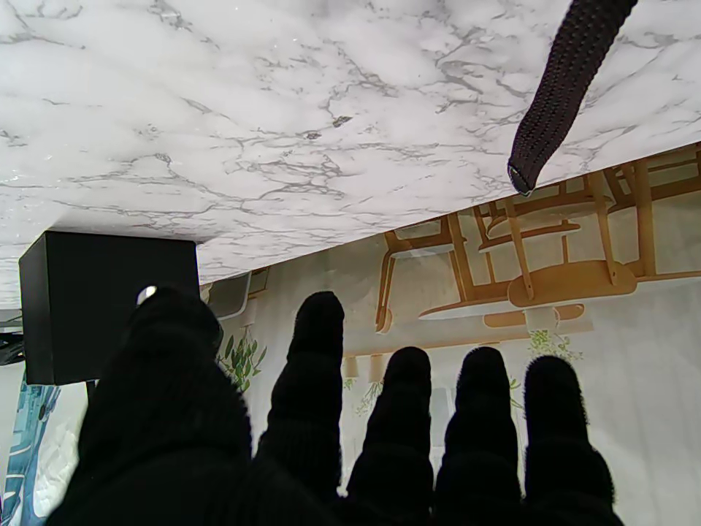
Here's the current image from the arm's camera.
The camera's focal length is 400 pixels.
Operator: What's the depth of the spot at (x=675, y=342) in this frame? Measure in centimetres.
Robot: 50.4
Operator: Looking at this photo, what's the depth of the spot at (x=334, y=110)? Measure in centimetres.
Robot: 24.0
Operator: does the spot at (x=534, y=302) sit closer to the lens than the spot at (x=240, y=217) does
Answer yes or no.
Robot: no
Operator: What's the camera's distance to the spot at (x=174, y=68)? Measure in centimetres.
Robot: 19.2
